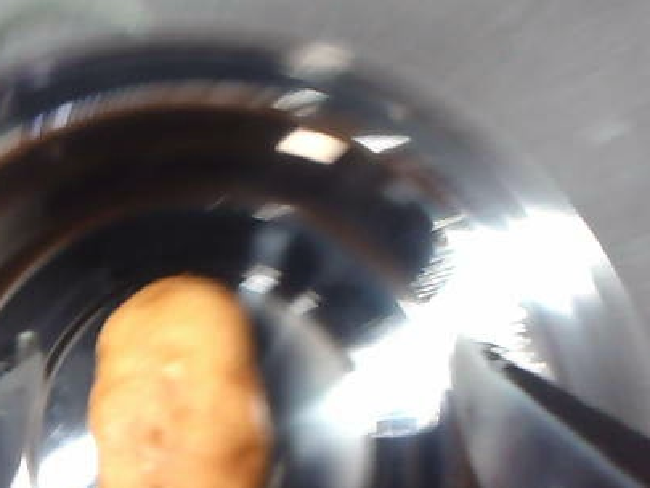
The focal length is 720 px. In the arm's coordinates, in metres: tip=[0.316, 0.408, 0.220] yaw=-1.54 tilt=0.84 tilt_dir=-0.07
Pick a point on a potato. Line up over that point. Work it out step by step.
Potato: pixel (178, 422)
Spot straight below the gripper: (211, 440)
Error right in the picture ≈ -0.010 m
Error up in the picture ≈ 0.005 m
Picture right, in the arm's axes = (cos(yaw), sin(yaw)) = (cos(-1.54), sin(-1.54)) = (0.031, -1.000)
Picture up, in the arm's axes = (-sin(yaw), cos(yaw)) = (1.000, 0.031)
Move = error right · picture right + error up · picture up = -0.010 · (0.031, -1.000) + 0.005 · (1.000, 0.031) = (0.005, 0.010) m
New position = tip + move = (0.316, 0.408) + (0.005, 0.010) = (0.321, 0.418) m
Distance to move = √(0.005² + 0.010²) = 0.011 m
Lined up already (within 0.02 m)? 0.011 < 0.02, so yes
